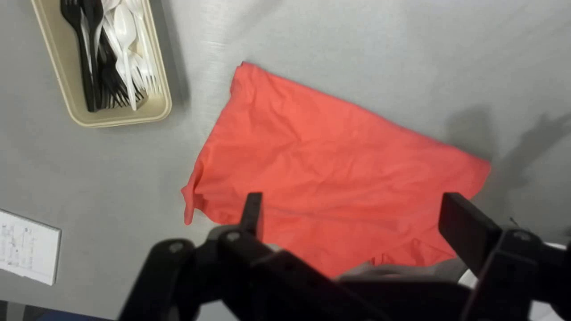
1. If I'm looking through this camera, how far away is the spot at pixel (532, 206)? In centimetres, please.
50.8
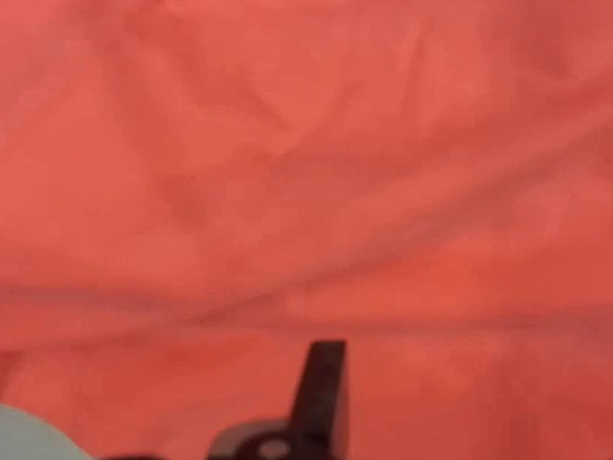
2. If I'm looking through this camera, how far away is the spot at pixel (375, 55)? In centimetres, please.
25.3
